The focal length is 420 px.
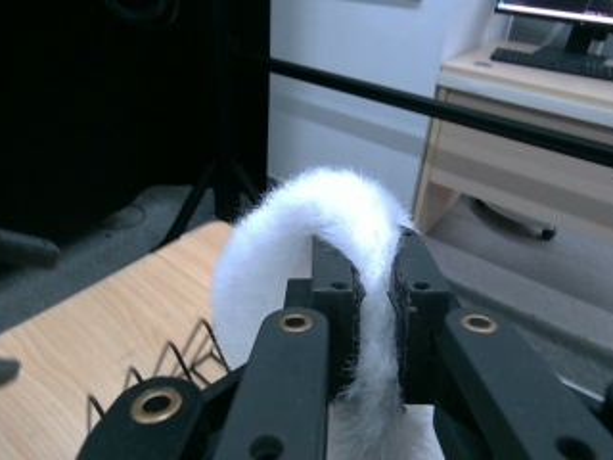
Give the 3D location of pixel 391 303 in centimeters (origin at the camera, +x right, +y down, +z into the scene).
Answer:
(1.9, 1.6, 8.9)

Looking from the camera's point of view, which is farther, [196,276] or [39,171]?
[39,171]

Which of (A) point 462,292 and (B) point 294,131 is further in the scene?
(B) point 294,131

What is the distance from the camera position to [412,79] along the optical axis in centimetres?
135.3

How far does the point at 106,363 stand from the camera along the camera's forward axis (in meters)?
0.520

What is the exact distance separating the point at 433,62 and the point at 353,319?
1.380 m

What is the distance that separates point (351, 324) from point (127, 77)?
166.3cm

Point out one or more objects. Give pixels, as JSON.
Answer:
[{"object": "hat", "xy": [305, 221]}]

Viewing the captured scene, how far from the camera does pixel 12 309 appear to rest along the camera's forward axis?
140.8 cm

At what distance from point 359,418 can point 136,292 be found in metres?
0.597

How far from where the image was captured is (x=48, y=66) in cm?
129.1

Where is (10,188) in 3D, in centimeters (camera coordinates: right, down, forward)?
(-94.8, -13.2, 137.6)

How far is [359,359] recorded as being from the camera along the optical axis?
0.282 ft

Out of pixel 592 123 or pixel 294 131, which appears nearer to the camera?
pixel 592 123

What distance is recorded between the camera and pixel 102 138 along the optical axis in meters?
1.548

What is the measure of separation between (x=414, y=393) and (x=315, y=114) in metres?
1.678

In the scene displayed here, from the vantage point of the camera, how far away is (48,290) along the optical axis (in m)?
1.488

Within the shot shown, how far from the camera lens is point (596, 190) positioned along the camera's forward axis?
1196 mm
